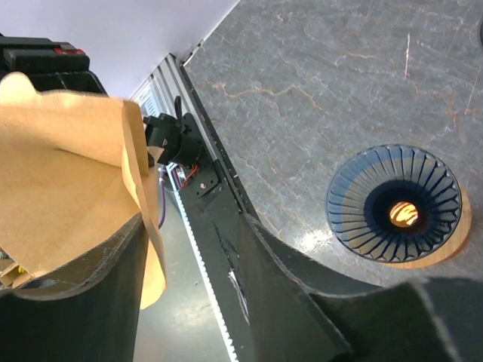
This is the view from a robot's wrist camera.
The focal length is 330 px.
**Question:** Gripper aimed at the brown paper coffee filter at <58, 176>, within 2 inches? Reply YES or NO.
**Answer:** NO

